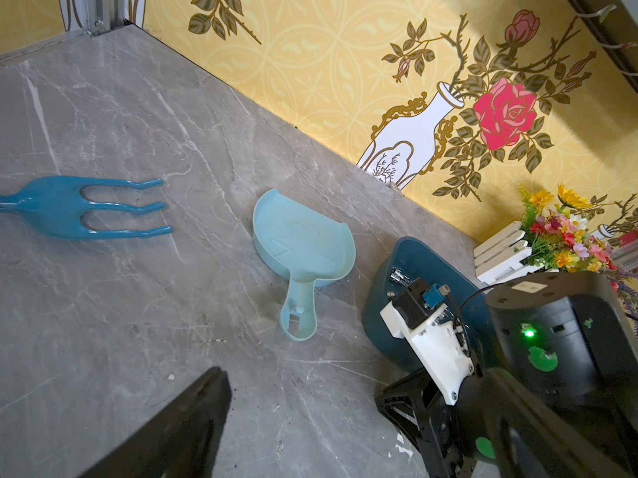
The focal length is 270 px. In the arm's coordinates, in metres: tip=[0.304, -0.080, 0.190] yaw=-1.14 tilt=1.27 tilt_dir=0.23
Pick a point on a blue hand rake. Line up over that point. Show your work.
Blue hand rake: pixel (90, 206)
Going straight down, the gripper lands at: (226, 444)
Error right in the image ≈ -0.172 m
Error up in the image ≈ 0.156 m
Image right, in the arm's axes = (cos(yaw), sin(yaw)) = (cos(-1.14), sin(-1.14)) = (0.418, -0.909)
Image up, in the arm's axes = (-sin(yaw), cos(yaw)) = (0.909, 0.418)
Move = error right × image right + error up × image up = -0.172 × (0.418, -0.909) + 0.156 × (0.909, 0.418) = (0.070, 0.222) m
Target = tip + move = (0.304, -0.080) + (0.070, 0.222) = (0.374, 0.142) m
Length of the move = √(0.070² + 0.222²) = 0.233 m
Lined up before the move (within 0.02 m)? 0.233 ≥ 0.02, so no
